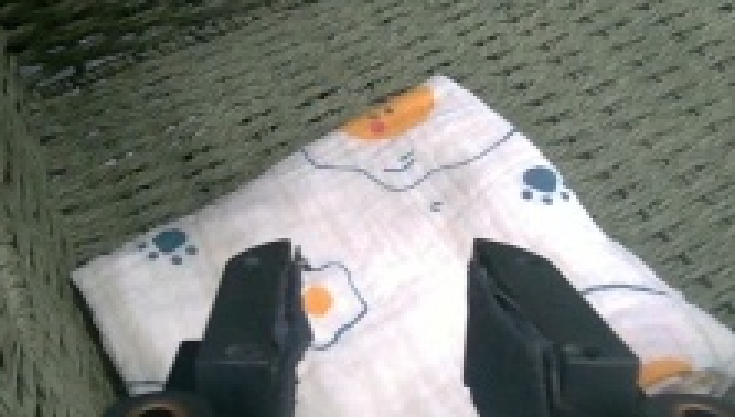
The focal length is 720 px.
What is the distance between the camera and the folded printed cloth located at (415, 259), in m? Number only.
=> 0.220
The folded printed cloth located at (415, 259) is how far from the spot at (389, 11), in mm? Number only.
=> 144
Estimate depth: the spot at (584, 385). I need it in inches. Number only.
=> 2.9
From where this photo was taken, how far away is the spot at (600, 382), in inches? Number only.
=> 2.9
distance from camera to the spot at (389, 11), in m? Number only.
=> 0.322
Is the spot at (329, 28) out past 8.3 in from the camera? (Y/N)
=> Y
